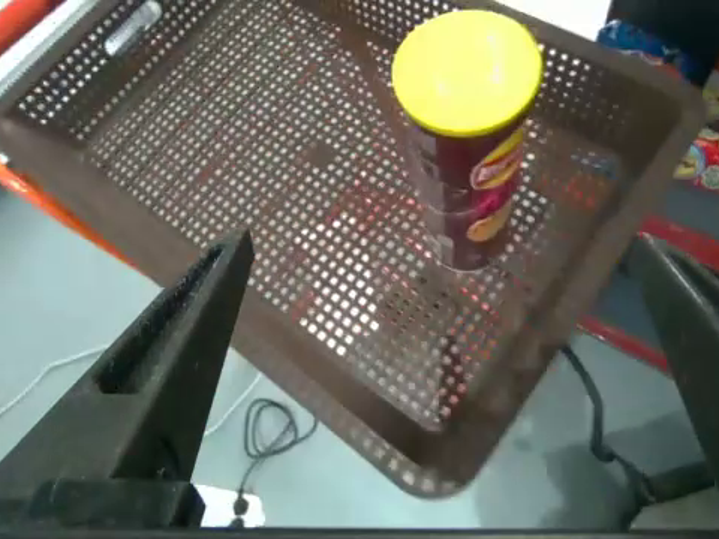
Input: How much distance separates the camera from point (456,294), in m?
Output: 0.434
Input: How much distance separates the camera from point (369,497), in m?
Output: 1.068
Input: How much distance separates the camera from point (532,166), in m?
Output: 0.447
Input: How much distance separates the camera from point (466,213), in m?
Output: 0.323
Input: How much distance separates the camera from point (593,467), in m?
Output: 1.026
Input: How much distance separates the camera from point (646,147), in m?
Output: 0.395
